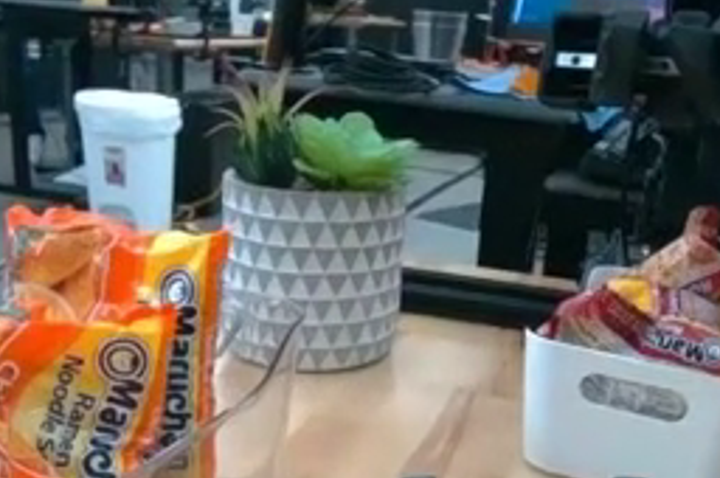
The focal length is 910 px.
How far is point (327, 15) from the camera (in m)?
1.291
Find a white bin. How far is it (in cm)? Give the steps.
Position in the image: (127, 119)
Opposite edges: (85, 160), (172, 160)
Span in pixels = 172 - 85 = 87 px
Physical span ≈ 40.6 cm
Distance = focal length · physical span / span in pixels = 910 · 40.6 / 87 = 424.7 cm
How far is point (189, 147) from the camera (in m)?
4.287
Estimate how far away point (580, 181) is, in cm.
110.5
